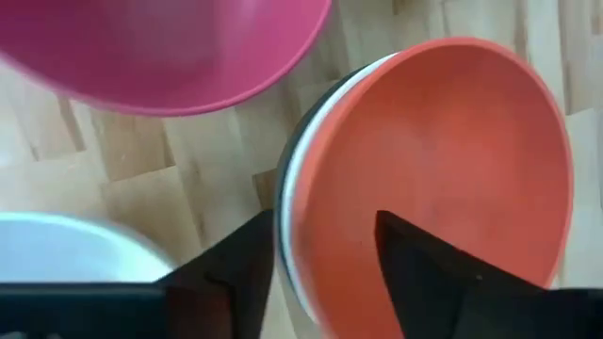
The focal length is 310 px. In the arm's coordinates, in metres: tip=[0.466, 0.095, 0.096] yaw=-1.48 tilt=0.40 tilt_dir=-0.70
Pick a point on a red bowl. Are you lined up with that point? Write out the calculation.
Red bowl: pixel (440, 150)
Spot straight below the gripper: (273, 188)
Gap right in the picture ≈ 0.125 m
Gap up in the picture ≈ 0.026 m
Picture right, in the arm's axes = (cos(yaw), sin(yaw)) = (cos(-1.48), sin(-1.48)) = (0.091, -0.996)
Picture up, in the arm's axes = (-sin(yaw), cos(yaw)) = (0.996, 0.091)
Move = gap right × picture right + gap up × picture up = 0.125 × (0.091, -0.996) + 0.026 × (0.996, 0.091) = (0.037, -0.122) m
New position = tip + move = (0.466, 0.095) + (0.037, -0.122) = (0.503, -0.027) m
Length of the move = √(0.037² + (-0.122)²) = 0.127 m
Lined up (within 0.02 m)? 0.127 ≥ 0.02, so no
